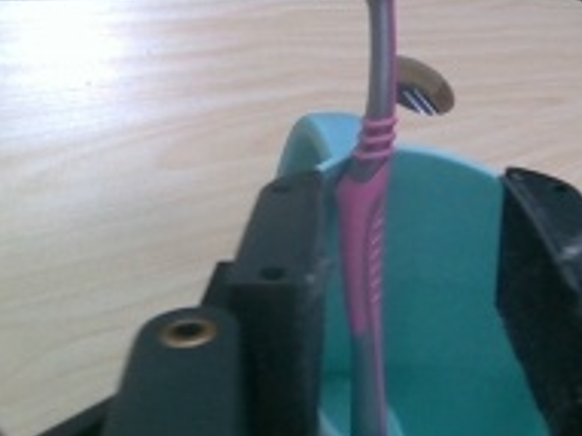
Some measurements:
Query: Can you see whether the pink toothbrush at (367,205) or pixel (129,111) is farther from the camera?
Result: Pixel (129,111)
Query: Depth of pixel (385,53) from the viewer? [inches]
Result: Around 4.4 inches
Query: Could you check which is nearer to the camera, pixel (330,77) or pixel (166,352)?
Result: Pixel (166,352)
